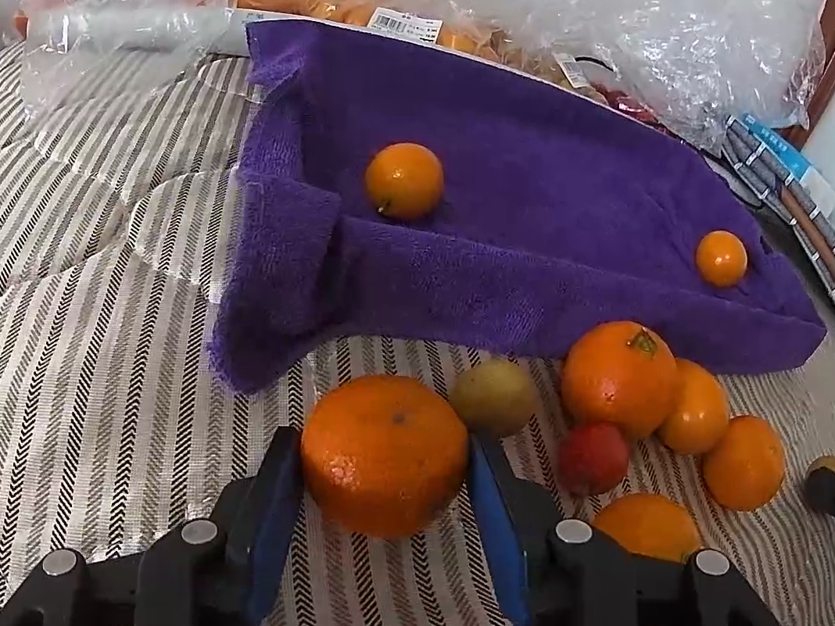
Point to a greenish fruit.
493,396
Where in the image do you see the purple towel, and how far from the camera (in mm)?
510,212, 225mm
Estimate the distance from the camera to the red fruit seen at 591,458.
129mm.
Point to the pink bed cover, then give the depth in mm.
I can't spot any pink bed cover.
